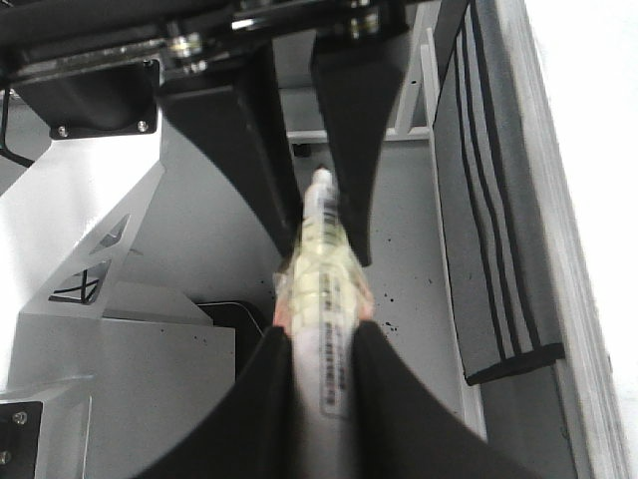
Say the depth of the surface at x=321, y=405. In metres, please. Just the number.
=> 0.092
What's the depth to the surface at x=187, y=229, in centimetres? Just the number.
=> 121.3
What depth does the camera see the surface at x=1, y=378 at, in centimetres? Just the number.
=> 41.8
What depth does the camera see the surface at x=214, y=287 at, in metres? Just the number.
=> 1.154
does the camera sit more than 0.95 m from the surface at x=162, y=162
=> No.
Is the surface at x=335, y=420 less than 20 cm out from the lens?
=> Yes.
